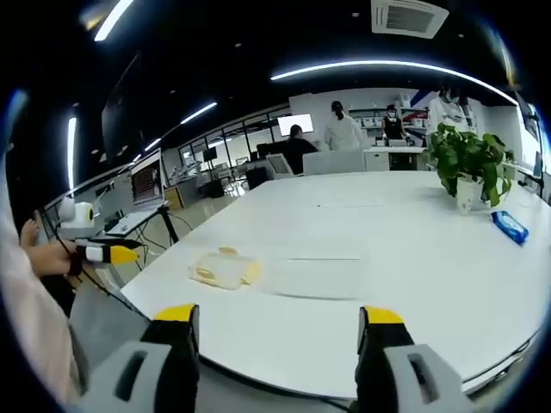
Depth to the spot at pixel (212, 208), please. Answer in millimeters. 3981 mm
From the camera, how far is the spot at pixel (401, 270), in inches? 11.0 in
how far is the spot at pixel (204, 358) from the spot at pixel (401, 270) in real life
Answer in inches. 14.9 in
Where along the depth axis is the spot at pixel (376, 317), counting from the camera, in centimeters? 8.2 cm
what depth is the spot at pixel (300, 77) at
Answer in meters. 3.442 m
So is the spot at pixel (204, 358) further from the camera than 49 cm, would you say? no
